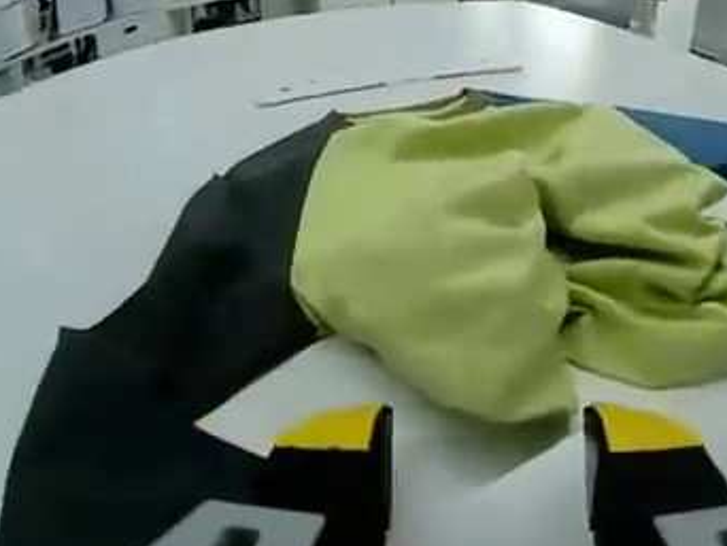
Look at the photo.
Query: In terms of depth, which comes first from the camera: point 647,232 or point 328,37? Answer in a sentence.
Result: Of point 647,232 and point 328,37, the lower depth value goes to point 647,232.
Query: In terms of depth, which comes first from the camera: point 515,298 or point 504,60? Answer in a sentence.
Result: Of point 515,298 and point 504,60, the lower depth value goes to point 515,298.
Query: In terms of depth, which comes first from the camera: point 494,323 or point 166,111? Answer in a sentence.
Result: Of point 494,323 and point 166,111, the lower depth value goes to point 494,323.
Query: Please tell me the depth of point 115,298 as seen from the camera. Answer in a sentence.
Result: The depth at point 115,298 is 20.1 centimeters.
